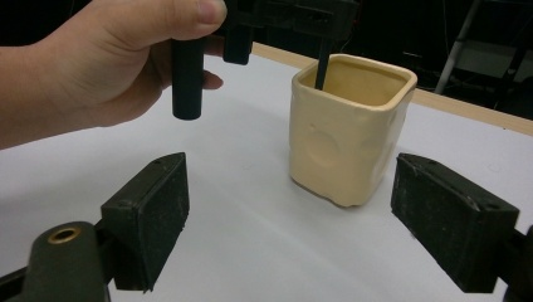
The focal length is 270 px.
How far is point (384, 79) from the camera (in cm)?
23.9
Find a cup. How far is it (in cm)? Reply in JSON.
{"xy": [347, 116], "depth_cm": 19.1}
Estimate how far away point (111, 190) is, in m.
0.278
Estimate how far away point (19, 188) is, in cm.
28.3
